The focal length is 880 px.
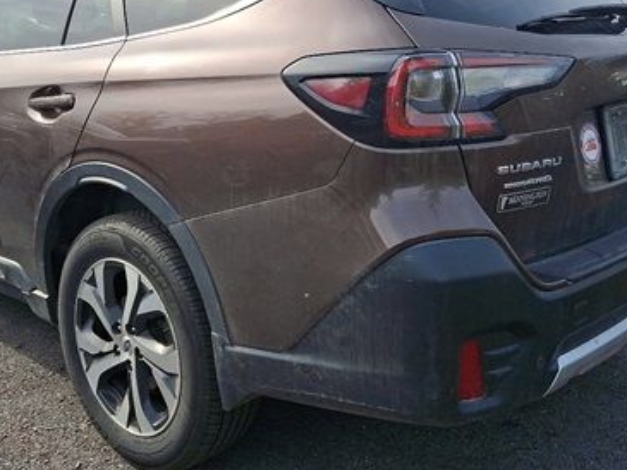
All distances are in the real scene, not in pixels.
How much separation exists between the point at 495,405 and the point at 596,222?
0.66 m

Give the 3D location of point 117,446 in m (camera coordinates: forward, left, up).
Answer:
(2.90, 0.64, -0.69)

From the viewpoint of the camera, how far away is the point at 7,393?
3363 mm

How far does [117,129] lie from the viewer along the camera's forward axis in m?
2.63

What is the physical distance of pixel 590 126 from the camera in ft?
8.08

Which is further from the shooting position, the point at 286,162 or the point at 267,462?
the point at 267,462

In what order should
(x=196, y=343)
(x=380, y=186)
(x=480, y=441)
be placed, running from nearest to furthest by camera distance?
(x=380, y=186)
(x=196, y=343)
(x=480, y=441)

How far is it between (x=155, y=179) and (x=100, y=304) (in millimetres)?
558

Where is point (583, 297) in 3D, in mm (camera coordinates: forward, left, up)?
(2382, -713, -163)

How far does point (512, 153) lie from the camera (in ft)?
7.29

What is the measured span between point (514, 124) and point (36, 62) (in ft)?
5.60

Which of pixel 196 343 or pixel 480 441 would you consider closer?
pixel 196 343

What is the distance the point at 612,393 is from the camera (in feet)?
11.2

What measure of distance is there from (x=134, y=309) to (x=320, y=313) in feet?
2.45

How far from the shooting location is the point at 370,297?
2.17 meters

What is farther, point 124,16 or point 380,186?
point 124,16

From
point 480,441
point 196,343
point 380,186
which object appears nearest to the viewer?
point 380,186

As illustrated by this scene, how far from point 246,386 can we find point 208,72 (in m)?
0.89

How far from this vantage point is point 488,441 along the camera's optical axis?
3068mm

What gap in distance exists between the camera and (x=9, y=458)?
292cm

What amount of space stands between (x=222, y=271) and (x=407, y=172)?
631mm

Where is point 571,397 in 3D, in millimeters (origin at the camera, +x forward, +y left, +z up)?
(3376, -957, -600)

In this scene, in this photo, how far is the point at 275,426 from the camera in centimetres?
315
